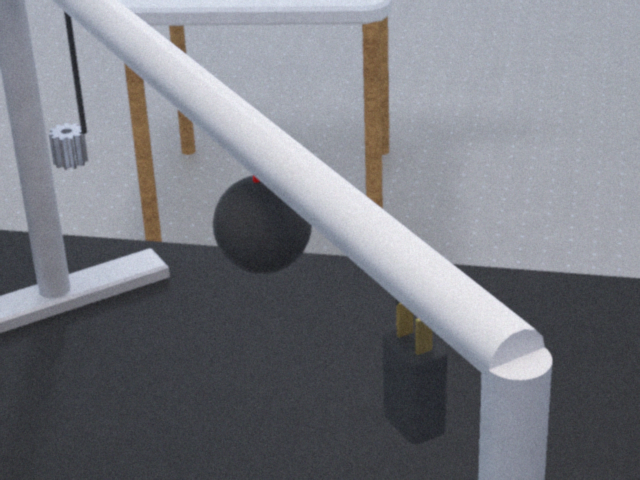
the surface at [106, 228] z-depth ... 2457 mm.
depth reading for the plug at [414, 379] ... 495 mm.
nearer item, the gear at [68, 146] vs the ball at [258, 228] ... The ball.
